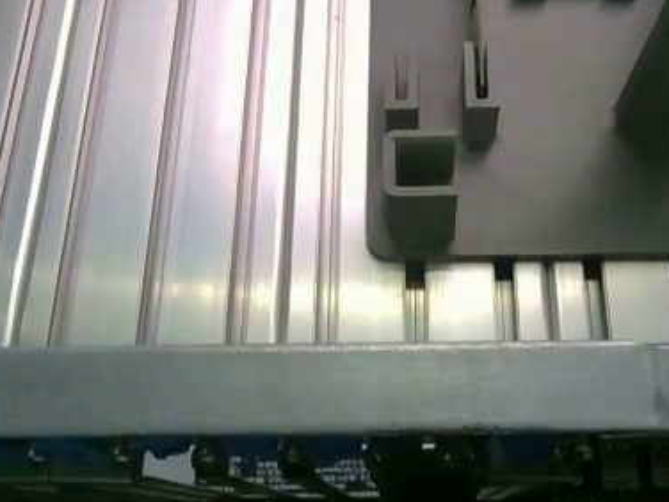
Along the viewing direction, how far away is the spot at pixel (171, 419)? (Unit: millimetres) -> 127
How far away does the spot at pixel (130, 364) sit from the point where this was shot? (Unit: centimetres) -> 13
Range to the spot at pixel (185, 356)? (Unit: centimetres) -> 13
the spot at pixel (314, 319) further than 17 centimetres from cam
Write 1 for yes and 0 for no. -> 1
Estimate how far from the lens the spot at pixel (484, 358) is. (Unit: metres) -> 0.13
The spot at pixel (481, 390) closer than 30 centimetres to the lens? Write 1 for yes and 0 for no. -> 1
